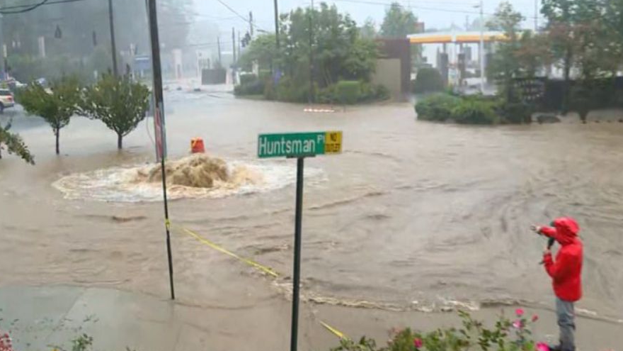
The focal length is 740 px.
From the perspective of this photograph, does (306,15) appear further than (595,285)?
Yes

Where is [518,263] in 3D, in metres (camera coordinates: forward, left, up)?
(10.34, -2.89, -1.23)

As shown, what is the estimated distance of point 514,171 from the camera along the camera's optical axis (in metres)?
19.2

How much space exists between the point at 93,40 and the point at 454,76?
2942 cm

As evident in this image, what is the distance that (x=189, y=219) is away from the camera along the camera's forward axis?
13894 mm

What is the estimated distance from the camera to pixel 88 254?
37.3 ft

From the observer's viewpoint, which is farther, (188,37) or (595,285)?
(188,37)

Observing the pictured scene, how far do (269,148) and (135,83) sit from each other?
71.6 feet

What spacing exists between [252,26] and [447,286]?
52.6 metres

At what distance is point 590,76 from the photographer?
3333cm

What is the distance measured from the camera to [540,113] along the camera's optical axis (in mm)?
34332

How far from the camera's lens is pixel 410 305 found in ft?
27.7

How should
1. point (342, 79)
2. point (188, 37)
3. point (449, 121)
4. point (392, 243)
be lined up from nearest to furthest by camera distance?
1. point (392, 243)
2. point (449, 121)
3. point (342, 79)
4. point (188, 37)

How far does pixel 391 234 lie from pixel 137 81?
15690 millimetres

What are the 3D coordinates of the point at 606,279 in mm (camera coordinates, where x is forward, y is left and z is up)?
(9501, -3775, -1324)

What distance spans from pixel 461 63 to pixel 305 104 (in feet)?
42.6

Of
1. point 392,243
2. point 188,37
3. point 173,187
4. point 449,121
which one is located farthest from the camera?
point 188,37

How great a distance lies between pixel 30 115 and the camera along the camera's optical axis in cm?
2559

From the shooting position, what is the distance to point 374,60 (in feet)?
173

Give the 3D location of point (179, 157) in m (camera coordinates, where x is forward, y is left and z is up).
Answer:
(23.60, 4.23, 0.59)

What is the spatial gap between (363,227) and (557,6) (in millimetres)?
24749

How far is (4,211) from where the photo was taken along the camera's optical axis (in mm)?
15276

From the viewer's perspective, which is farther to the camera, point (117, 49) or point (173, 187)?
point (117, 49)
